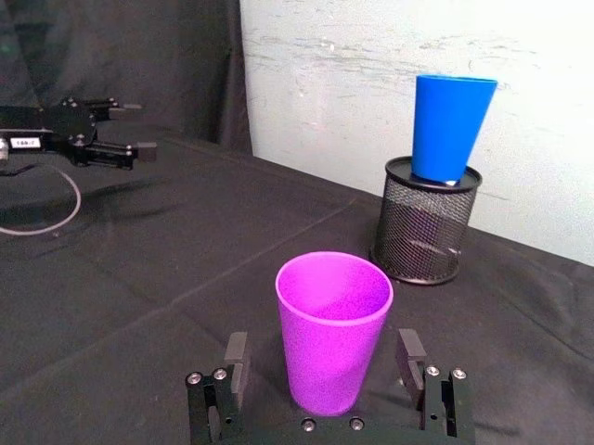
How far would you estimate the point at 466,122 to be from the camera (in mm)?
283

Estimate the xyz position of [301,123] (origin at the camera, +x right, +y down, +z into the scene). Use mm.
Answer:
(12, -257, 943)

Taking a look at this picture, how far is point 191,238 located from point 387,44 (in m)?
0.57

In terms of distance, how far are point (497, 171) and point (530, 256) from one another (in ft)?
1.05

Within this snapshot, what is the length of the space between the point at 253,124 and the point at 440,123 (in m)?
0.84

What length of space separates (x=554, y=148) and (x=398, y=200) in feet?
1.43

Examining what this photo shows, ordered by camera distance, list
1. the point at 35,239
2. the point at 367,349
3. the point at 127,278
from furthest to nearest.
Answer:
the point at 35,239
the point at 127,278
the point at 367,349

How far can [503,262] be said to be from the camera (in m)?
0.38

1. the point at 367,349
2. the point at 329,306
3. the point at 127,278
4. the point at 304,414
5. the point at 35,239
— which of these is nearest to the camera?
the point at 367,349

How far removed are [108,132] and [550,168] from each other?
85.4 centimetres

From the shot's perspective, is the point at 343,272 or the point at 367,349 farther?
the point at 343,272

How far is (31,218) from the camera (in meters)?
0.42

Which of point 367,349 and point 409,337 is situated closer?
point 409,337

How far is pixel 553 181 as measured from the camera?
60.3 cm

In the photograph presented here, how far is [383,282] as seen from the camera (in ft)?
0.67

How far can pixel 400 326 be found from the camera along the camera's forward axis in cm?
28.7

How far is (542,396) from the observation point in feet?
0.77

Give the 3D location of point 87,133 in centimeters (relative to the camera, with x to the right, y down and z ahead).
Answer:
(-20.2, -8.8, 35.1)

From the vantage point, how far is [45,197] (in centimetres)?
47.3

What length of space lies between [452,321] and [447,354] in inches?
1.58

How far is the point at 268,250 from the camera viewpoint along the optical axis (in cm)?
38.1

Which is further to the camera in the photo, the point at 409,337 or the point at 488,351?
the point at 488,351

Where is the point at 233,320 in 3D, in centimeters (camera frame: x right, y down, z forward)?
(-4.9, 7.6, 28.5)
